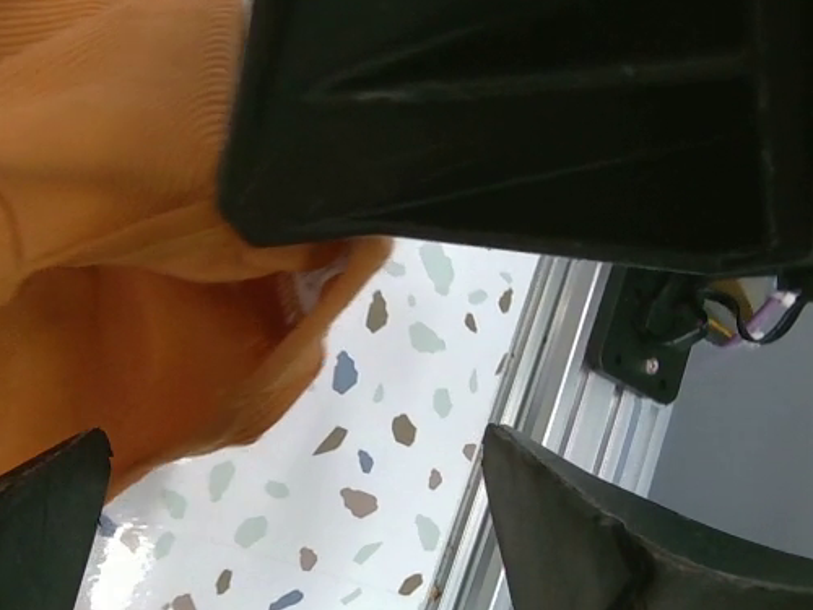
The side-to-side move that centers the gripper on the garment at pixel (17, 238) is 0.06m left.
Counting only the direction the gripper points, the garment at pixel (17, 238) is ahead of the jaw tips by 0.03m.
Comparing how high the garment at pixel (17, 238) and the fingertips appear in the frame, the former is higher.
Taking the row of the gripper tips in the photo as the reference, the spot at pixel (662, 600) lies below it.
